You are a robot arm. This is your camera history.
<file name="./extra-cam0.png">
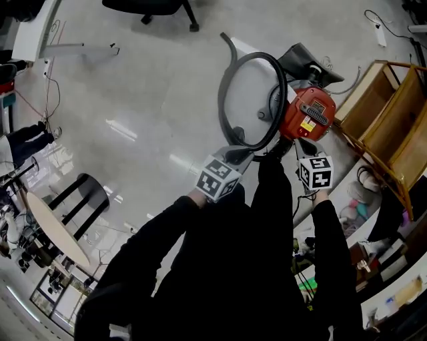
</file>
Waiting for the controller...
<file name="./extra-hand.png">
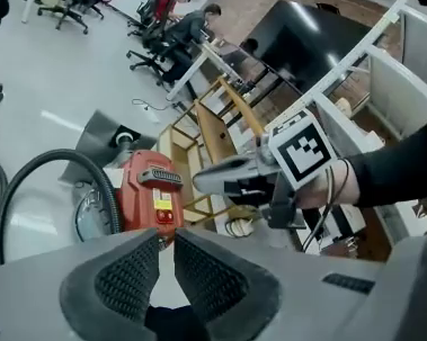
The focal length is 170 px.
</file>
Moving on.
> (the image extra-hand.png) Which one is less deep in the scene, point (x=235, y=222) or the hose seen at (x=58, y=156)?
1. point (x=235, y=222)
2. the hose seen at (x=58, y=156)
2
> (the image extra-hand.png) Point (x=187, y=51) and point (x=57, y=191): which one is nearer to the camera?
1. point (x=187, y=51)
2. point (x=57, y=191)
2
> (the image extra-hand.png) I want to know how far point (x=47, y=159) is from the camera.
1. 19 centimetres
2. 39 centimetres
2
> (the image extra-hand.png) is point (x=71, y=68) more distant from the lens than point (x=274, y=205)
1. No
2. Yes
2
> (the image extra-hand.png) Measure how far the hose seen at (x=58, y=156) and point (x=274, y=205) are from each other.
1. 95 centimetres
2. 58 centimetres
2
